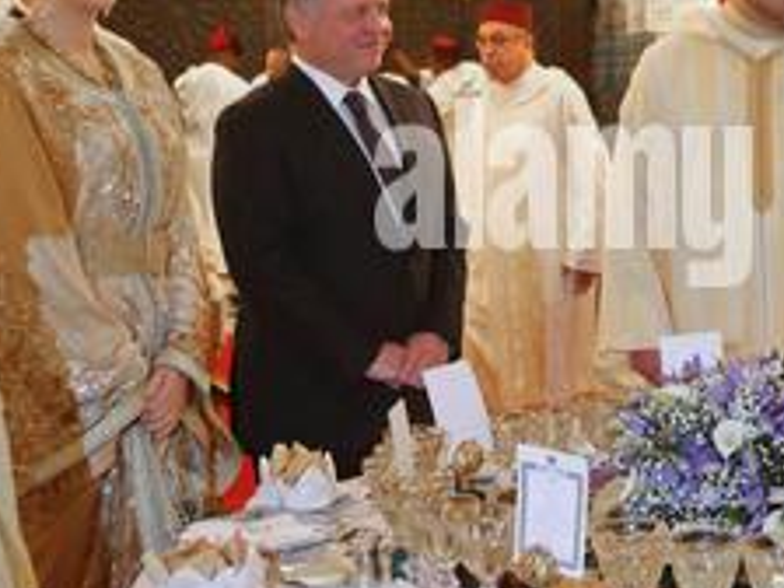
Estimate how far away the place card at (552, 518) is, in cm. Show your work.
Edges: (562, 451), (559, 572)
Actual size ~ 16.7 cm
Size in pixels = sqrt((562 - 559)**2 + (572 - 451)**2) = 121 px
Focal length ~ 1930 px
Depth = focal length * actual size / size in pixels = 1930 * 16.7 / 121 = 266.4 cm
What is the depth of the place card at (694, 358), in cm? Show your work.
Edges: (659, 354), (722, 354)
Actual size ~ 10.3 cm
Size in pixels = 722 - 659 = 63 px
Depth = focal length * actual size / size in pixels = 1930 * 10.3 / 63 = 315.5 cm
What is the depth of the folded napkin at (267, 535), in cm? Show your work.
Edges: (178, 540), (336, 529)
Actual size ~ 25.2 cm
Size in pixels = sqrt((336 - 178)**2 + (540 - 529)**2) = 158 px
Depth = focal length * actual size / size in pixels = 1930 * 25.2 / 158 = 307.8 cm
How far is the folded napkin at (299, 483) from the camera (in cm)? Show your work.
Edges: (250, 497), (340, 497)
Actual size ~ 15.3 cm
Size in pixels = 340 - 250 = 90 px
Depth = focal length * actual size / size in pixels = 1930 * 15.3 / 90 = 328.1 cm
